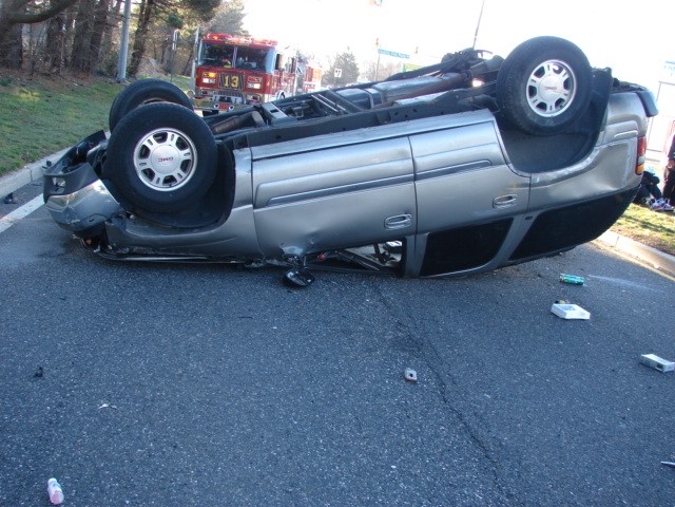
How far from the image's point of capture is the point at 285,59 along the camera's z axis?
793 inches

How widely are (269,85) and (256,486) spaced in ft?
55.0

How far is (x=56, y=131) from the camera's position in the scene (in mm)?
13102

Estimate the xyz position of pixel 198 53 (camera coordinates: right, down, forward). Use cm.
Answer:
(-377, -543, 1888)

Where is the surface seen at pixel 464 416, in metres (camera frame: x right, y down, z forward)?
(0.69, 0.89, 3.79)

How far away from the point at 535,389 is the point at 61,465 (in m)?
2.70

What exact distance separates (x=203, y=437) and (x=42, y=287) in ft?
7.60

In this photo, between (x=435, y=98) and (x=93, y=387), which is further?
(x=435, y=98)

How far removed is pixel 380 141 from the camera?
5363 mm

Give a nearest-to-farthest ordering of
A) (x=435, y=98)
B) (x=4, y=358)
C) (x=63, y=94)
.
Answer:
(x=4, y=358)
(x=435, y=98)
(x=63, y=94)

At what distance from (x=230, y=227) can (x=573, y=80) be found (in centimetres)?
295

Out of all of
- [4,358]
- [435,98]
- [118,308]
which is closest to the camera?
[4,358]

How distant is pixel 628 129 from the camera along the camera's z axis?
19.0ft

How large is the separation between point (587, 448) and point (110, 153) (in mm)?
3833

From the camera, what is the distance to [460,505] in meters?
3.01

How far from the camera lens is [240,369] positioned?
403cm

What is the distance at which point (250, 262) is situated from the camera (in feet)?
18.5

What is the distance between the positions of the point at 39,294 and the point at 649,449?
397cm

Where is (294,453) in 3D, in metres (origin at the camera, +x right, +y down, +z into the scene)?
(-0.20, 0.93, 3.25)

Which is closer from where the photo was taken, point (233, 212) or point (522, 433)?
point (522, 433)

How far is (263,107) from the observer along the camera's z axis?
639cm

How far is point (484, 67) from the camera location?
6.67 meters
